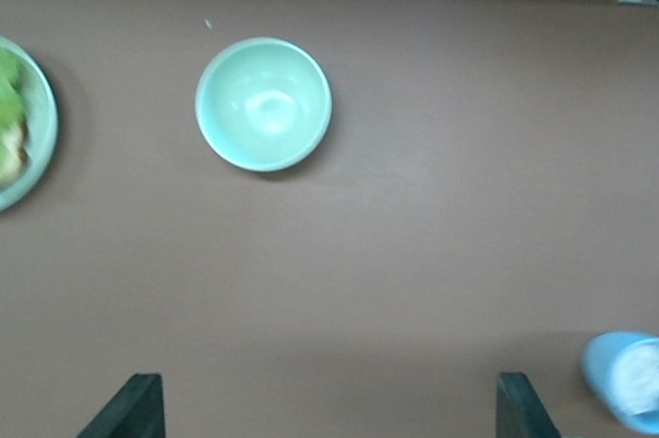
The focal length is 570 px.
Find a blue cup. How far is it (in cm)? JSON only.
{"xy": [656, 402], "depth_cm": 51.9}
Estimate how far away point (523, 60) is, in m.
0.621
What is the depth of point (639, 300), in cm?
58.9
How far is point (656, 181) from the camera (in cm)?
60.1
